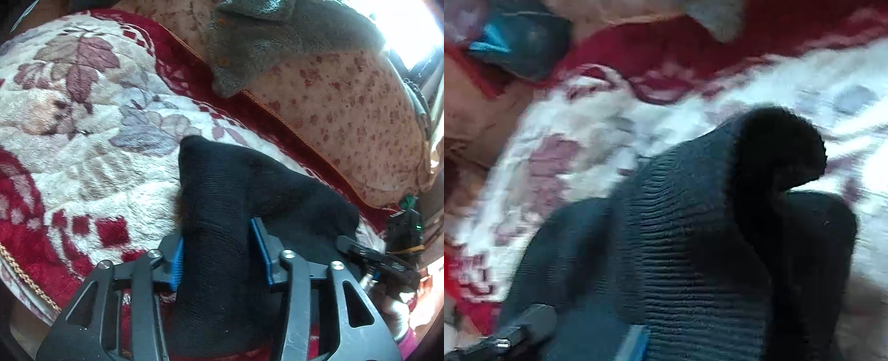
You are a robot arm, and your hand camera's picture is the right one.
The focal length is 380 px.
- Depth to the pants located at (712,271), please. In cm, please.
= 8.5
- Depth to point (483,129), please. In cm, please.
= 139.3
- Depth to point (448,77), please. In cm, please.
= 127.1
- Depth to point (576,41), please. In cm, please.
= 86.4
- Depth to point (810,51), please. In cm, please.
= 26.9
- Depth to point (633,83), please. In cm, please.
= 50.4
